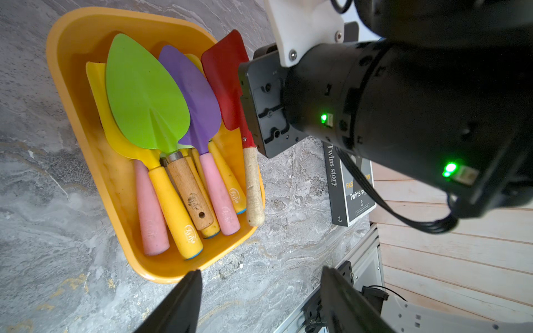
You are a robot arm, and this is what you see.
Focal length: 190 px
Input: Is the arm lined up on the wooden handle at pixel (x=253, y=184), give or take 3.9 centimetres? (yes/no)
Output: Yes
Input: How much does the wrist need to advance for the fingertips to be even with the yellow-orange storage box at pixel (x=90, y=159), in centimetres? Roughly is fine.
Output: 7 centimetres in the pointing direction.
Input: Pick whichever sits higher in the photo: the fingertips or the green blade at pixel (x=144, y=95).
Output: The green blade at pixel (x=144, y=95) is higher in the photo.
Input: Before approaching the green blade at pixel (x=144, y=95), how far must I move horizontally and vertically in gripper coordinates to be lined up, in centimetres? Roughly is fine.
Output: Move 11 centimetres left and 7 centimetres up.
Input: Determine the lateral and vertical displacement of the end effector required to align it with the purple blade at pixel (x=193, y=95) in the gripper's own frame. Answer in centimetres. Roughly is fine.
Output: It's 7 centimetres left and 6 centimetres up.
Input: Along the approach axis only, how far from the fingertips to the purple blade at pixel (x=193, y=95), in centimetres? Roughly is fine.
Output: Looks like 15 centimetres.
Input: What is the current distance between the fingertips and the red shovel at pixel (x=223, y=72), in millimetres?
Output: Approximately 182 millimetres.
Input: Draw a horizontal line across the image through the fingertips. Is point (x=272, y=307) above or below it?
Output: In the image, point (x=272, y=307) is below the fingertips.
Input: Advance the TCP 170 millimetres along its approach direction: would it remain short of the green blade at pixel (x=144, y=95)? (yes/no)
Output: No
